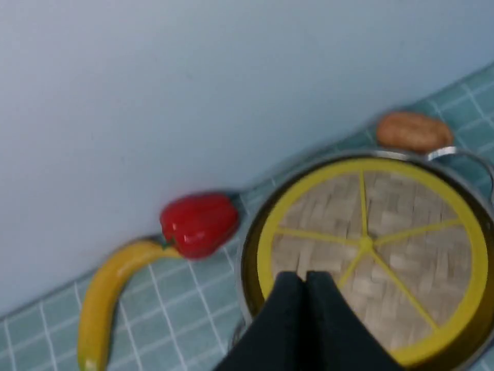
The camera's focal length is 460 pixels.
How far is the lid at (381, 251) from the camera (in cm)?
44.0
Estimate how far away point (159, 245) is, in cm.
56.8
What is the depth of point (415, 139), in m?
0.551
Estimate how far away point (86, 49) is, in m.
0.343
